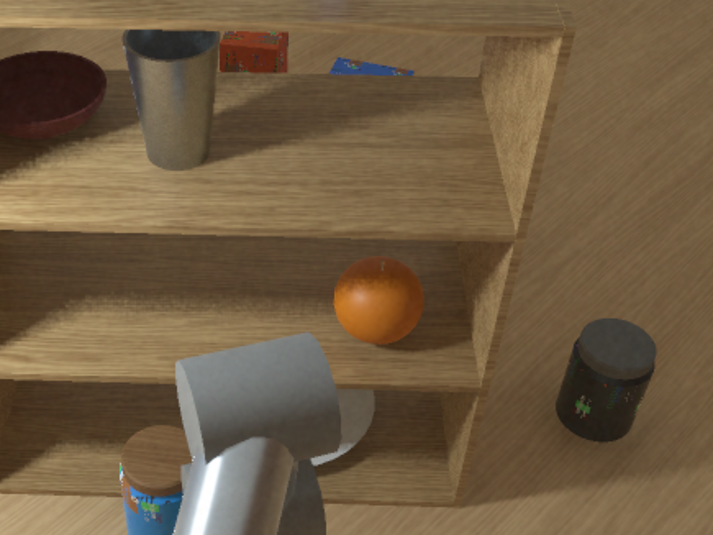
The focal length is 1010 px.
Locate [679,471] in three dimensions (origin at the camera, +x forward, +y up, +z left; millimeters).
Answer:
(1017, -199, -312)

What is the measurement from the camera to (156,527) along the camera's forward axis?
0.838 metres

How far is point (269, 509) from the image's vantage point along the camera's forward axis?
604 mm

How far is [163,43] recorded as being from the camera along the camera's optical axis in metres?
0.757

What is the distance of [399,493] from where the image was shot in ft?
3.153

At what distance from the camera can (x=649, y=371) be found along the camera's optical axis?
0.988m

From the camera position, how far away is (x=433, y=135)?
2.717 feet

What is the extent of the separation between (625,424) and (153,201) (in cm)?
53.6

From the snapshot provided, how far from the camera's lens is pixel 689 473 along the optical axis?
1016 mm

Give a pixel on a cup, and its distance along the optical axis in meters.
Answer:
(174, 92), 0.717 meters

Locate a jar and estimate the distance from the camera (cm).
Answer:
[153, 489], 80.7 cm

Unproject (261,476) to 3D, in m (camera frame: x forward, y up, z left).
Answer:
(0.604, -0.126, 0.057)

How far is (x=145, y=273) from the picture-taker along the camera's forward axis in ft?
3.028
